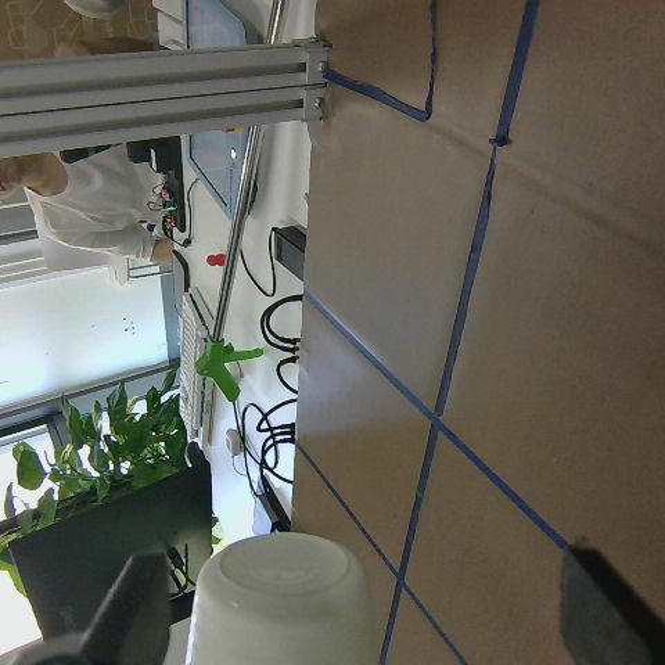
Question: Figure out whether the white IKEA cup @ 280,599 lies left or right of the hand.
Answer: Left

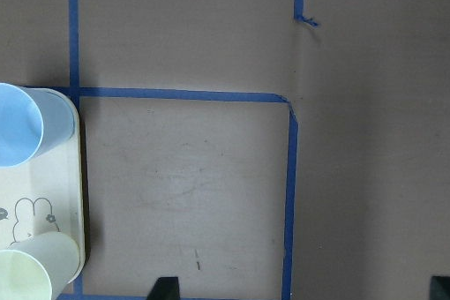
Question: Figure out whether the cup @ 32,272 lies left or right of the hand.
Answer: Left

